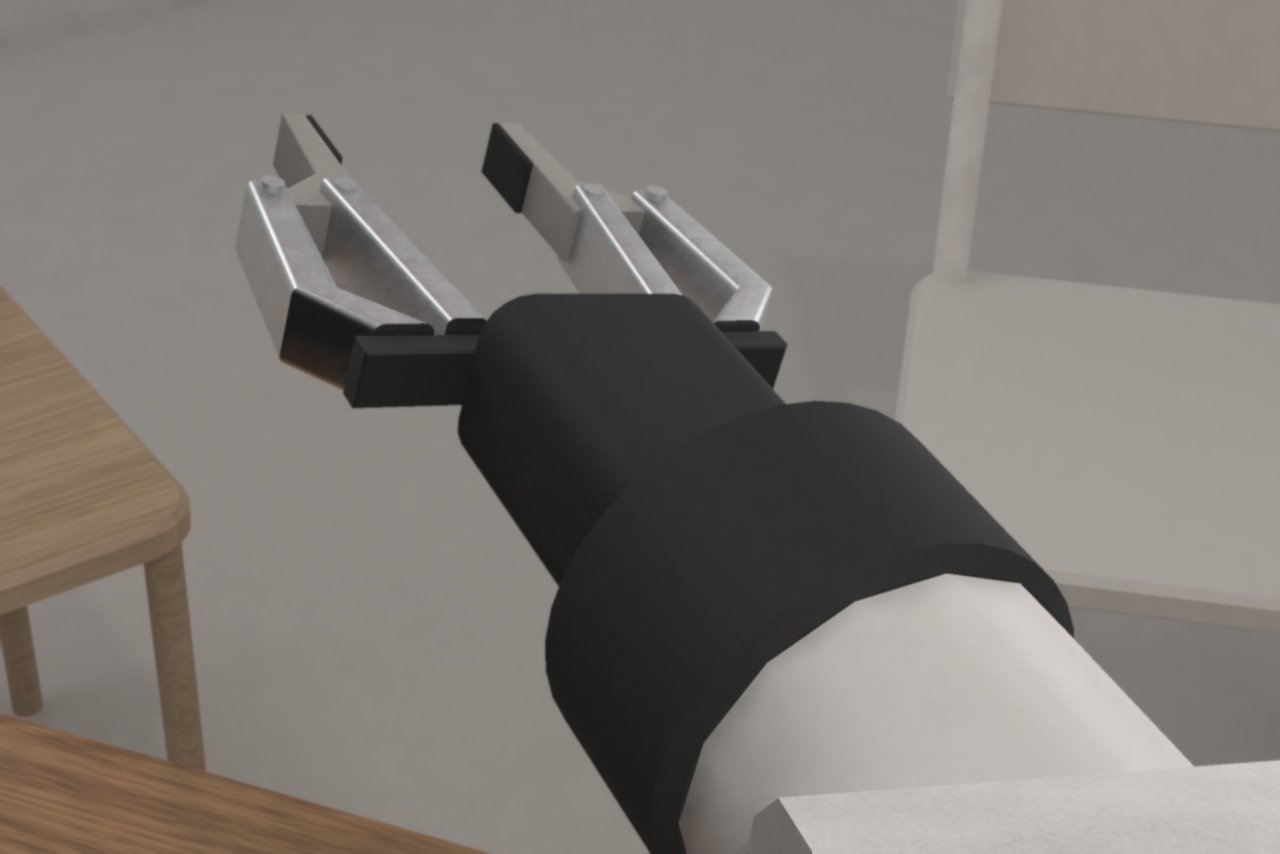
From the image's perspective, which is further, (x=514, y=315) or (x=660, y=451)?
(x=514, y=315)

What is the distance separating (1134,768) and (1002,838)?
3.3cm

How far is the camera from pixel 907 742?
282 millimetres

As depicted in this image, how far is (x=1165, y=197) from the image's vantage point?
2.959m

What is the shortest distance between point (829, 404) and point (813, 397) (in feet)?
7.181

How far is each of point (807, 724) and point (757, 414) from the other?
0.057 meters

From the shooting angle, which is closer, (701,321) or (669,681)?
(669,681)

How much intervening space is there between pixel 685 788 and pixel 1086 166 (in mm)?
2823

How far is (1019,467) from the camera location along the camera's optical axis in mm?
1598

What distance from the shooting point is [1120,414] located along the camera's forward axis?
5.452ft

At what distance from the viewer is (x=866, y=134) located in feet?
10.143

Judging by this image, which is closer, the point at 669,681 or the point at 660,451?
the point at 669,681

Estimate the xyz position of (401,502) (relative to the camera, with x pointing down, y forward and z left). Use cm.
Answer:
(8.1, 231.9, 25.5)

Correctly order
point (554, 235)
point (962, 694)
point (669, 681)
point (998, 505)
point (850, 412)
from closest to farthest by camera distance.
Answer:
point (962, 694) → point (669, 681) → point (850, 412) → point (554, 235) → point (998, 505)

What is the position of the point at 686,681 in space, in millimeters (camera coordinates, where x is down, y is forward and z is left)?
(35, 303, -6)

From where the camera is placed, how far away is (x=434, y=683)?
2077mm

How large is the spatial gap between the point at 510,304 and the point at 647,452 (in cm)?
4.9

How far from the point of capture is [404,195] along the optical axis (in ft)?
9.502

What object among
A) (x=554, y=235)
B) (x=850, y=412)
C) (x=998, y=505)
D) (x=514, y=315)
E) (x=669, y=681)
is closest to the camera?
(x=669, y=681)

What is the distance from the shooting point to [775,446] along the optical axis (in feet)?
1.056

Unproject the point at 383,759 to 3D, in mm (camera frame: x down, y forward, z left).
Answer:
(304, 1987, 235)

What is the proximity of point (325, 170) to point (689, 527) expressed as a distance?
151 mm

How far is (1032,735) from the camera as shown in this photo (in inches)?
10.99
